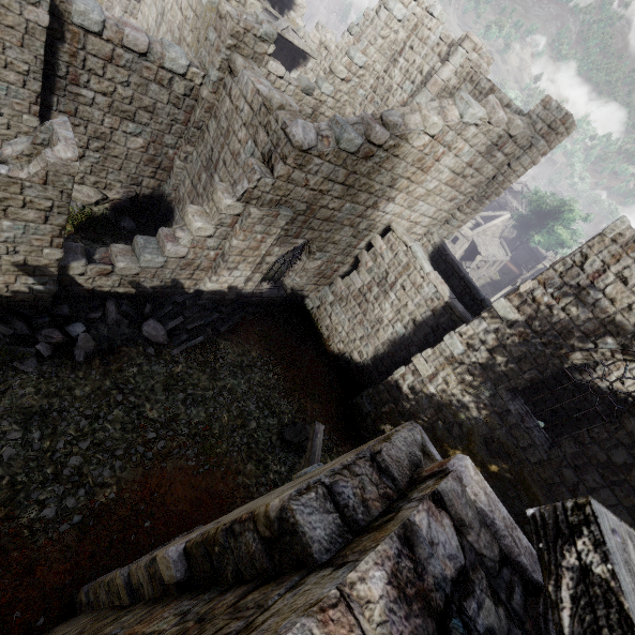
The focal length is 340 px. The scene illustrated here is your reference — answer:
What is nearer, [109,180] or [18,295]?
[18,295]

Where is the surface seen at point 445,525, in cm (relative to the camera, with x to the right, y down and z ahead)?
(59, 95, 154)

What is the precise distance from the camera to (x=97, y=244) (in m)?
12.0

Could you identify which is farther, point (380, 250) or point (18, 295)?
point (380, 250)

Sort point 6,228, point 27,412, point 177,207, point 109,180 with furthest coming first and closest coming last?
point 177,207, point 109,180, point 27,412, point 6,228

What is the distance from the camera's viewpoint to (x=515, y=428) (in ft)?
30.4

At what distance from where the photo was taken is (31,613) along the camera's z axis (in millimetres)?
6064

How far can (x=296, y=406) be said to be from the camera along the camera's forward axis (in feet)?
40.5

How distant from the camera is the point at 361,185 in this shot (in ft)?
36.4

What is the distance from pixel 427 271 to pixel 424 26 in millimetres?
12684

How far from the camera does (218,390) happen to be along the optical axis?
36.1ft

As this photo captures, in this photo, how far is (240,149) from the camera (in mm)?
10480

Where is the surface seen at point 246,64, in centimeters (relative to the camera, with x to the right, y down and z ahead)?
(-211, -754, 1044)

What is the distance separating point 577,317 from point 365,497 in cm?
892

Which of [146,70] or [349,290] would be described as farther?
[349,290]

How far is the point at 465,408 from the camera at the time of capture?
33.4ft

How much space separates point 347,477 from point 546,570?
1.07 metres

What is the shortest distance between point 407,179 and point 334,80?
382 inches

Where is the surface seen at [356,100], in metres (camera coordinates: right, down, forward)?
(2.10, -11.78, 18.87)

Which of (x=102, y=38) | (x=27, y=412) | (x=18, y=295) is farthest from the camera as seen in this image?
(x=102, y=38)

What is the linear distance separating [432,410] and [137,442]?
8.59m

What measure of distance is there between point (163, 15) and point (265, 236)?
11450 millimetres

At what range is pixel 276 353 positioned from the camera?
44.1ft
